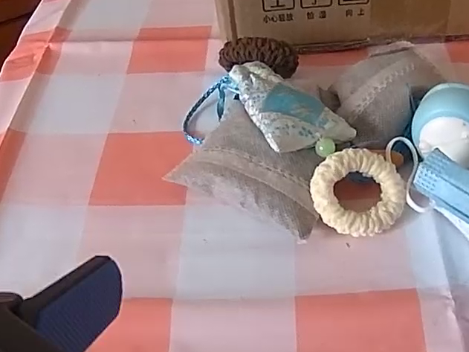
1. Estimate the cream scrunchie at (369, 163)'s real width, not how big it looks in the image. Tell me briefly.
The span of the cream scrunchie at (369, 163) from edge to edge is 4 cm.
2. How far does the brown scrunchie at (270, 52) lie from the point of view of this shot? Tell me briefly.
The brown scrunchie at (270, 52) appears at a camera distance of 32 cm.
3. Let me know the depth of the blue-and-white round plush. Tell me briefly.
The camera is separated from the blue-and-white round plush by 27 cm.
